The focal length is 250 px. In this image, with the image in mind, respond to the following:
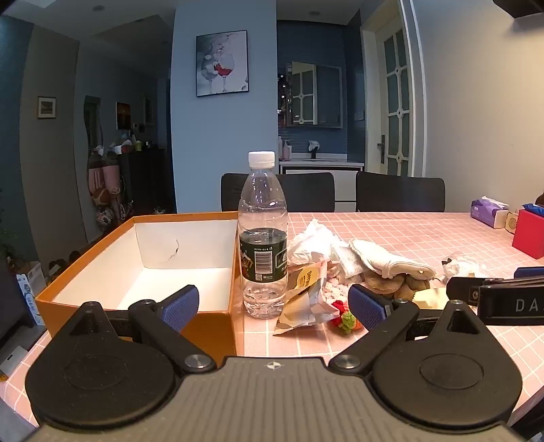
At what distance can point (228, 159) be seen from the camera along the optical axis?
199.8cm

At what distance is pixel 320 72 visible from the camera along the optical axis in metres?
2.268

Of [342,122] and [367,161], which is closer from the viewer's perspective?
[367,161]

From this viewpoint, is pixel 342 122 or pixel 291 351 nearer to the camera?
pixel 291 351

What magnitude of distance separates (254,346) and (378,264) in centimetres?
19.8

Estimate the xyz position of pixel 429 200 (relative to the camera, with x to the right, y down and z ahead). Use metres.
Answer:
(0.624, -0.108, 0.883)

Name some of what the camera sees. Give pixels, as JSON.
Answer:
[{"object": "water bottle", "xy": [262, 234]}]

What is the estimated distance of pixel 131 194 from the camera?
264.6 cm

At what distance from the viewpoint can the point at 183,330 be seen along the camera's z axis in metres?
0.176

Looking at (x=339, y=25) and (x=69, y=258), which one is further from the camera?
(x=339, y=25)

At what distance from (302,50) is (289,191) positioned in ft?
7.106

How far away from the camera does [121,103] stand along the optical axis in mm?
2630

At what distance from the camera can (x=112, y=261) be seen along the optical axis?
332 millimetres

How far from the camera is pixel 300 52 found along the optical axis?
7.171 feet

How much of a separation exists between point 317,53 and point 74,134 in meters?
2.651

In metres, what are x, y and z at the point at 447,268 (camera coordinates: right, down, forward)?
(0.315, 0.075, 0.381)

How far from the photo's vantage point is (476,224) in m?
0.709

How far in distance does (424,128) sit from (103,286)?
61.58 inches
